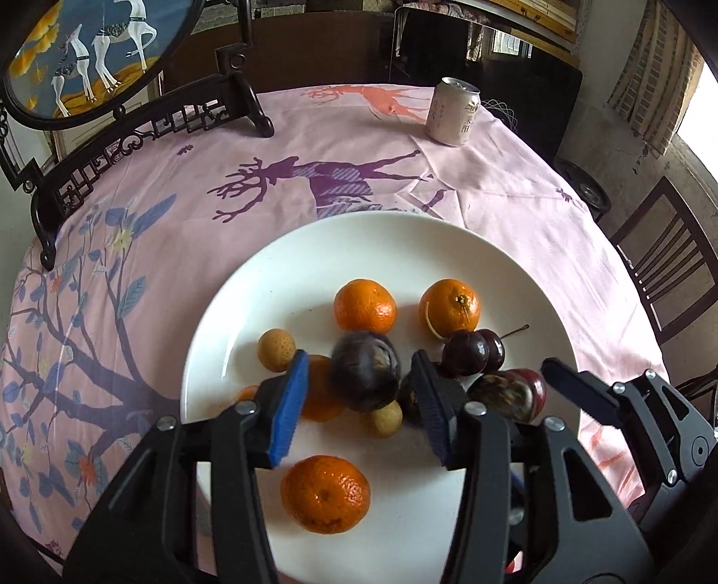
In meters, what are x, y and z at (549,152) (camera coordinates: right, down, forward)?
(0.994, -0.687, 1.063)

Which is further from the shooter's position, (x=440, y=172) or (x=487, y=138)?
(x=487, y=138)

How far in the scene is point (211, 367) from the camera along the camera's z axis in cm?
14.0

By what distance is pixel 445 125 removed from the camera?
0.307 m

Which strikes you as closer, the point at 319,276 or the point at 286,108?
the point at 319,276

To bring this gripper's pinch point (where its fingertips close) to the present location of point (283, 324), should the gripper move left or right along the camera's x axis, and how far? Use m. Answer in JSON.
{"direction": "left", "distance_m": 0.049}

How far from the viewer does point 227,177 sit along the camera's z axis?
10.26 inches

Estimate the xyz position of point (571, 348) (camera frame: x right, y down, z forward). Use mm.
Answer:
(152, 46, 151)

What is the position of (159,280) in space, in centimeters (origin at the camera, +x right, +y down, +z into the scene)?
(-16.9, -0.4, 18.9)

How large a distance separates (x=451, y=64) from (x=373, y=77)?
166.9 centimetres

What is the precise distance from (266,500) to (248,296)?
0.127 meters

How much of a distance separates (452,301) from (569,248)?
209 millimetres

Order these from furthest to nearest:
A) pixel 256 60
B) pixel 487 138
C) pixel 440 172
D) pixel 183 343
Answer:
pixel 256 60, pixel 487 138, pixel 440 172, pixel 183 343

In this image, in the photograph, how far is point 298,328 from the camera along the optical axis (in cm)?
17.5

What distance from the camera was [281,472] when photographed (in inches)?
5.02

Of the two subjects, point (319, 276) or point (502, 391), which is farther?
point (319, 276)

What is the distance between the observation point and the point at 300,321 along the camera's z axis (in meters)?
0.177

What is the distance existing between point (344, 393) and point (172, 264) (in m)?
0.183

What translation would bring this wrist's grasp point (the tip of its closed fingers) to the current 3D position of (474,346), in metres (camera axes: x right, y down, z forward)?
(0.061, -0.002, 0.004)

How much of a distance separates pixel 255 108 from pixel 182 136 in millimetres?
135

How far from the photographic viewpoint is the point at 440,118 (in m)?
0.304

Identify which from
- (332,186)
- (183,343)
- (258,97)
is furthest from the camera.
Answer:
(258,97)

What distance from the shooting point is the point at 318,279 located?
0.189 meters

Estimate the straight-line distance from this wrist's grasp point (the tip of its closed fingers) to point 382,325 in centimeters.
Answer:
3.5

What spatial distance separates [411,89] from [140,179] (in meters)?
0.509

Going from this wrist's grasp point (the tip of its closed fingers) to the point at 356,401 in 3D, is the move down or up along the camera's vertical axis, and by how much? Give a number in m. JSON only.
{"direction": "down", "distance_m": 0.019}

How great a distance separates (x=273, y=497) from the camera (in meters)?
0.117
